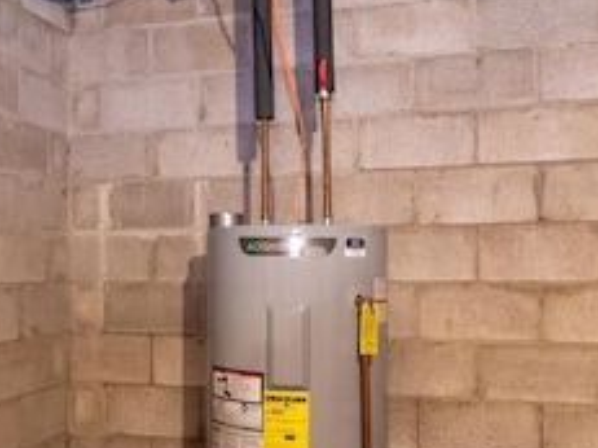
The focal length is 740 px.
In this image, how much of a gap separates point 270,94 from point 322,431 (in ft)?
3.24

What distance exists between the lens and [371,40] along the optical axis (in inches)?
96.7

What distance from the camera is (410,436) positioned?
237cm

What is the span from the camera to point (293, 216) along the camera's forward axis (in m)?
2.49

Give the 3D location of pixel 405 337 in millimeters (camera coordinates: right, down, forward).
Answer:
(319, 360, 2382)

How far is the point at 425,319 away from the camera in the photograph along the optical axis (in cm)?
238

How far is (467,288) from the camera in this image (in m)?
2.36

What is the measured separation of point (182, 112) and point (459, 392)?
50.6 inches

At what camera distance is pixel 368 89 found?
2.45 metres

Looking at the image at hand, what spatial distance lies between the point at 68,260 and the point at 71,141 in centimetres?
43

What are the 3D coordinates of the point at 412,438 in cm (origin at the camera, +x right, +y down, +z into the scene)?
(34, 67, 237)

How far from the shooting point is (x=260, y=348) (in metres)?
1.94

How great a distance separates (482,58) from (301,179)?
666 millimetres

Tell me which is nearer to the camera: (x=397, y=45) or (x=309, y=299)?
(x=309, y=299)

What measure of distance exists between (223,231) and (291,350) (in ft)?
1.20

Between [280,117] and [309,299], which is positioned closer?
[309,299]

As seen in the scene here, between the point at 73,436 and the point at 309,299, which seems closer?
the point at 309,299

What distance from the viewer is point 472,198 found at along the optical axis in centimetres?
237

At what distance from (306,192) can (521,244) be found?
67 cm

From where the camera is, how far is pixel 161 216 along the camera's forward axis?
2.55 metres

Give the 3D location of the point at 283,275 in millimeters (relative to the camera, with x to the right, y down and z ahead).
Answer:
(-49, 136, 1934)
